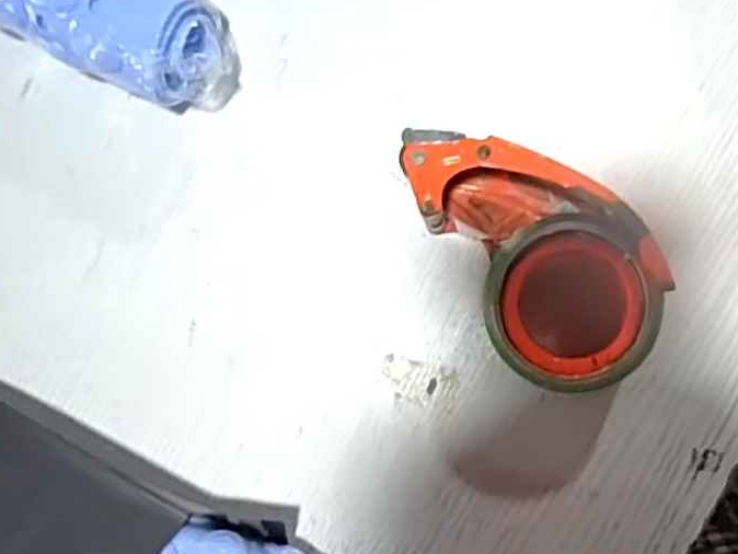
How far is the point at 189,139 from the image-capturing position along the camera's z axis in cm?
49.1

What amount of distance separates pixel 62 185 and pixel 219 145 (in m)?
0.102

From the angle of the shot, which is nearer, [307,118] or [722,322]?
[722,322]

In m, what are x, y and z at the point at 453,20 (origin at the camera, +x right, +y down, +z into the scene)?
(0.050, -0.148, 0.462)

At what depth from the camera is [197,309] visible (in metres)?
0.487

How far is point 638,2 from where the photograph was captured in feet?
1.444

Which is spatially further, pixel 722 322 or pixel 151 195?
pixel 151 195

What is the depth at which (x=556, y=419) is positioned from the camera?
44.1 centimetres

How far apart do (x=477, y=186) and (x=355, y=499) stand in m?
0.195

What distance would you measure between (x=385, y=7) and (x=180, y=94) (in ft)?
0.428

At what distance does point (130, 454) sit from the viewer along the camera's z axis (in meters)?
0.480

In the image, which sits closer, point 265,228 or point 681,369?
point 681,369

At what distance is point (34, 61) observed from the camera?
0.513 metres

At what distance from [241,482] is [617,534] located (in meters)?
0.220

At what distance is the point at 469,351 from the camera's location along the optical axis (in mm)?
454

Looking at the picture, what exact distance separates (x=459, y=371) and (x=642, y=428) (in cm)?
10.7

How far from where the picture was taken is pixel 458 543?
0.451m

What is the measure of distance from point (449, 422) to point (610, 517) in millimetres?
104

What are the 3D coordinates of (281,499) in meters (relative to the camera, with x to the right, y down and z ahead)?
(-0.050, 0.132, 0.472)

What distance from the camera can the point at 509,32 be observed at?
0.458 m

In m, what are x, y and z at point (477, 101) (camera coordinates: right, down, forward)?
(0.064, -0.101, 0.460)
